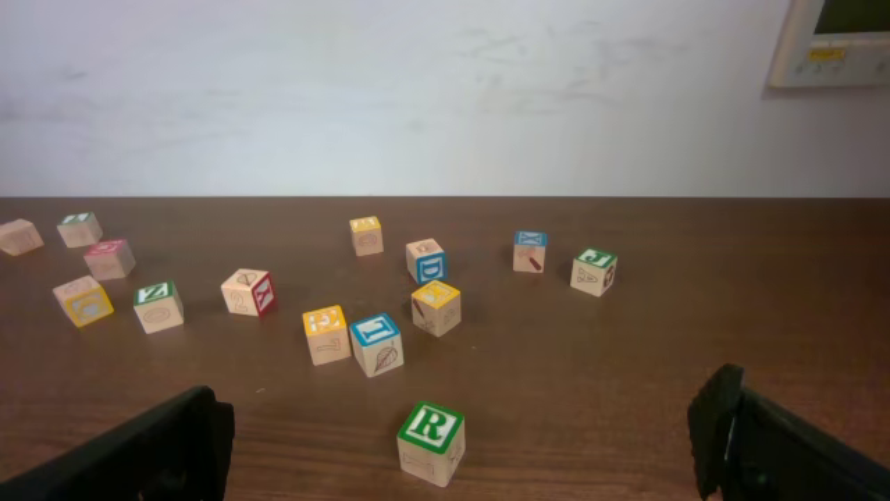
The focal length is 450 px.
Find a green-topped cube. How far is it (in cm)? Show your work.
Pixel: (431, 439)
Endpoints: (417, 474), (445, 410)
Size in pixels = sqrt((445 - 417)^2 + (474 - 410)^2) = 70 px
Real size: about 4.0 cm
Depth = focal length * real size / size in pixels = 450 * 4.0 / 70 = 25.7 cm
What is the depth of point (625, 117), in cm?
55.8
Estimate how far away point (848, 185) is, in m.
0.578
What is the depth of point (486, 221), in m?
0.554
